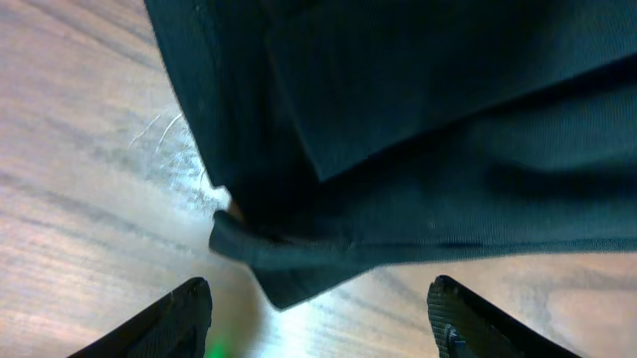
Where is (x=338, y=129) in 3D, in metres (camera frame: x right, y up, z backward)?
(0.007, 0.019, -0.121)

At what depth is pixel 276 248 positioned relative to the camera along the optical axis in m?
0.138

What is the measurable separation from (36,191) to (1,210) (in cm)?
2.0

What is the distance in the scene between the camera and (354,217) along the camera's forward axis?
13.2 centimetres

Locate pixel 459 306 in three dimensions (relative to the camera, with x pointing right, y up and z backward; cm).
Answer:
(3.4, -3.1, -7.9)

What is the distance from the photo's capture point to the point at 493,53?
0.116 meters

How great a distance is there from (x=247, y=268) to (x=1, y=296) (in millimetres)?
125

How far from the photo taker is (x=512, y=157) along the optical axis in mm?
130

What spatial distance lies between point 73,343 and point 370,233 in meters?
0.178

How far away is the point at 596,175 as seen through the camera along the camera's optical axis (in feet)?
0.450

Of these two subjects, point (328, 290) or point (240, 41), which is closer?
point (240, 41)

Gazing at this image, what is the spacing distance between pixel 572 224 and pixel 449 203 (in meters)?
0.059

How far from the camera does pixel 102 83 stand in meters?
0.122

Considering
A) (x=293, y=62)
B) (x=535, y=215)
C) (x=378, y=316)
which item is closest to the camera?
(x=293, y=62)

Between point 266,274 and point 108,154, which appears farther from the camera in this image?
point 266,274

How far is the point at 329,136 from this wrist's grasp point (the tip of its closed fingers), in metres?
0.057

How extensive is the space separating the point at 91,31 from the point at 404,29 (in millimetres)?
112

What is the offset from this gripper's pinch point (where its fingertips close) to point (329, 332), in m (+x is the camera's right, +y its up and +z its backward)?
(0.006, -0.053, -0.087)

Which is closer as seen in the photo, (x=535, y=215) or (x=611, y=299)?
(x=535, y=215)

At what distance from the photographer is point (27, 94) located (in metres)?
0.122

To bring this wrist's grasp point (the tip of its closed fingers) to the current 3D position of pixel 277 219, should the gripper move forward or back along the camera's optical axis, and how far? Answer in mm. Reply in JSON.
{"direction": "forward", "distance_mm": 49}

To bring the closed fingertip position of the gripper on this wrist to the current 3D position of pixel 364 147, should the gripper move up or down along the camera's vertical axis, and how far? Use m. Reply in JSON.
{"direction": "up", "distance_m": 0.046}

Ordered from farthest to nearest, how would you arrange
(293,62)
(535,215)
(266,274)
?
(266,274)
(535,215)
(293,62)

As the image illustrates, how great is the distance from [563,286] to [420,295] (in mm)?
81

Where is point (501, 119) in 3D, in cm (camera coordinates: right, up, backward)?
(7.0, 2.3, -12.6)

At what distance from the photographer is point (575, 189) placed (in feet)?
0.450

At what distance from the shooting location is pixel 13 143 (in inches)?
5.11
